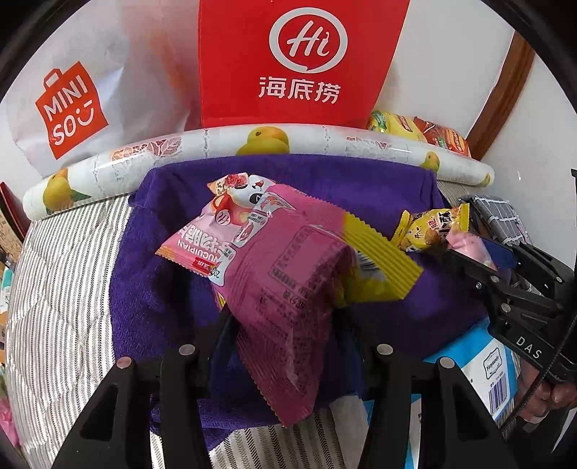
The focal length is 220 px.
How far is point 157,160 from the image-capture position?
171 millimetres

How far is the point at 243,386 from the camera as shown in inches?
4.13

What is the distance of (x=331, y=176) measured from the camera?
227mm

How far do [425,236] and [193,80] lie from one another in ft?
1.044

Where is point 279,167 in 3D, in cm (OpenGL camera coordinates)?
(-0.5, 8.2, -20.8)

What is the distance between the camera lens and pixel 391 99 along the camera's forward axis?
0.325 meters

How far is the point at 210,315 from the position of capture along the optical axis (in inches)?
5.68

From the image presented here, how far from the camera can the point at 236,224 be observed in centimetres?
13.3

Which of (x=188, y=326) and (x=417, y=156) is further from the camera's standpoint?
(x=417, y=156)

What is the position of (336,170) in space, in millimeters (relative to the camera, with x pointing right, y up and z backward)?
(57, 87, -226)

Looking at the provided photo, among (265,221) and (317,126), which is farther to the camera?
(317,126)

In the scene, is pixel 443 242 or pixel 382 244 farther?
pixel 443 242

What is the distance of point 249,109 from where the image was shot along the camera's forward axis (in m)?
0.216

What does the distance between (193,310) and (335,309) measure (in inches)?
4.03

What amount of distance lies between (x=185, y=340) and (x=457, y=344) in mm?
177

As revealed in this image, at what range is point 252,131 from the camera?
19.0cm

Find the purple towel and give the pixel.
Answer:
(162, 289)

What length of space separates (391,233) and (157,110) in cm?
28.6
